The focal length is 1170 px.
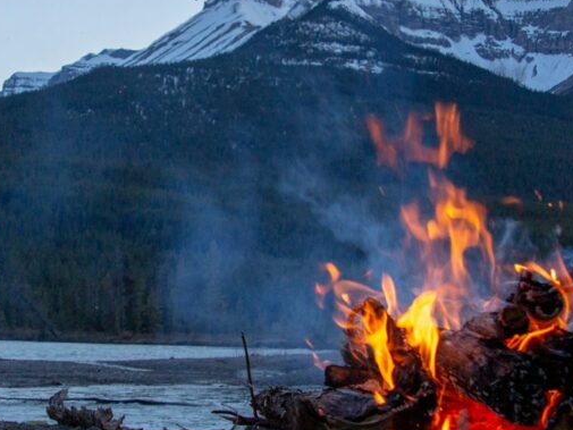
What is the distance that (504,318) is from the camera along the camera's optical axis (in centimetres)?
1505

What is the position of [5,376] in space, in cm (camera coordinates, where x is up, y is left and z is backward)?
(-601, 1044, -4286)

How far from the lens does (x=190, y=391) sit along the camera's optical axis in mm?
37001

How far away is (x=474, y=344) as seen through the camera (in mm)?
15280

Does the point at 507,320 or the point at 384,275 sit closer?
the point at 507,320

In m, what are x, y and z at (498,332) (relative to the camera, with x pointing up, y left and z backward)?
(-1.47, -2.64, -15.15)

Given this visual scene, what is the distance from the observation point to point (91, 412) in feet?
60.3

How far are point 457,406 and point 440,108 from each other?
254 inches

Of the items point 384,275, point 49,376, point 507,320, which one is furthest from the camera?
point 49,376

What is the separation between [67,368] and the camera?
163ft

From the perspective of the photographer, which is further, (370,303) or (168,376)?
(168,376)

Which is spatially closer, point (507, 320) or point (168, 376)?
point (507, 320)

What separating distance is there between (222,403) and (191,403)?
0.86 meters

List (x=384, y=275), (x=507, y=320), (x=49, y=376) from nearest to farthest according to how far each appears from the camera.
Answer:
1. (x=507, y=320)
2. (x=384, y=275)
3. (x=49, y=376)

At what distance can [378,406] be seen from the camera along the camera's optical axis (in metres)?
15.3

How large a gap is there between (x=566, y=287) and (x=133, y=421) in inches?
495

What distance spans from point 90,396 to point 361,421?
20252mm

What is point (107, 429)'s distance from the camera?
17844mm

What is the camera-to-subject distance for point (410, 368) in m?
15.7

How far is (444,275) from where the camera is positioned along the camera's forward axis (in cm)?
1827

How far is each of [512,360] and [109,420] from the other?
6902 mm

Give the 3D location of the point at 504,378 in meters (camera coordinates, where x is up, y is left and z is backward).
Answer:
(-2.01, -2.67, -14.95)

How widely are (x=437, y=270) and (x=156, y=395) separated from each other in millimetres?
18232
